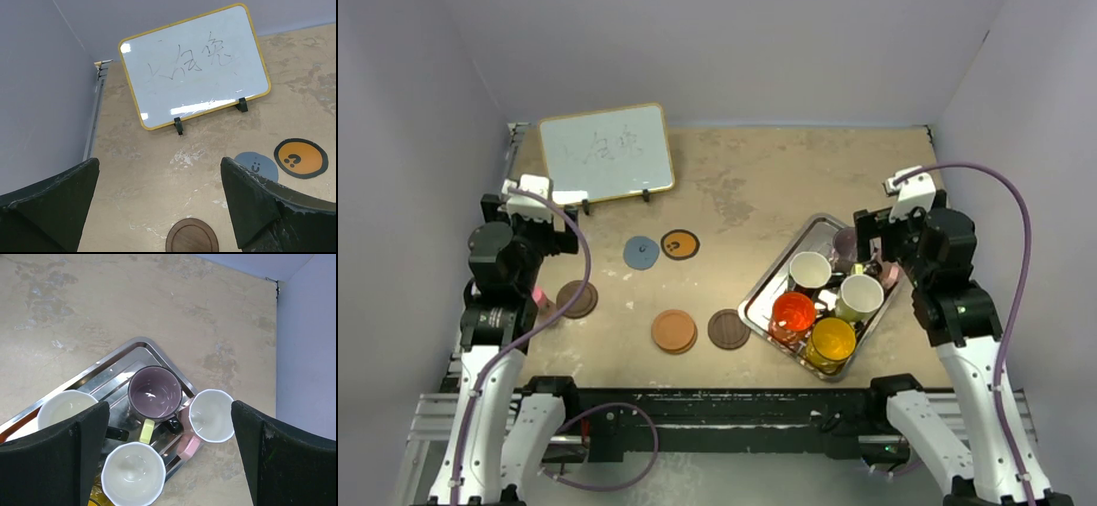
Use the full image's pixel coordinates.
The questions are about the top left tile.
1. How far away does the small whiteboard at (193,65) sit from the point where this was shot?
17.7 inches
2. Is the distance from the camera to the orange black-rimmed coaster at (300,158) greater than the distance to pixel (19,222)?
Yes
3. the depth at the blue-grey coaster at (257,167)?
15.5 inches
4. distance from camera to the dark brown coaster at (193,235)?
13.9 inches
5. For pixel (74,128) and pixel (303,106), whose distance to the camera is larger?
Pixel (74,128)
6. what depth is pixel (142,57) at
17.8 inches
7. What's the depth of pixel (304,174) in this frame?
14.7 inches
